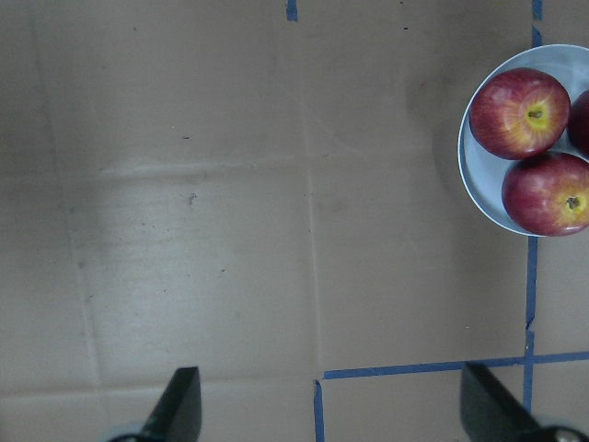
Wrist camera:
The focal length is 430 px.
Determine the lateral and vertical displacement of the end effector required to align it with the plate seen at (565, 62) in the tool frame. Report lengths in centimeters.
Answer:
Shift 24.2 cm to the right and 18.4 cm up.
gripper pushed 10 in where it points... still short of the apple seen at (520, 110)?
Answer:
no
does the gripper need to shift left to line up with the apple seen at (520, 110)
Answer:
no
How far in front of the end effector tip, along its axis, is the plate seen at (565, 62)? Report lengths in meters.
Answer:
Close to 0.267 m.
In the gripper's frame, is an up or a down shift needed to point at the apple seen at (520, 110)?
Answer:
Move the gripper up.
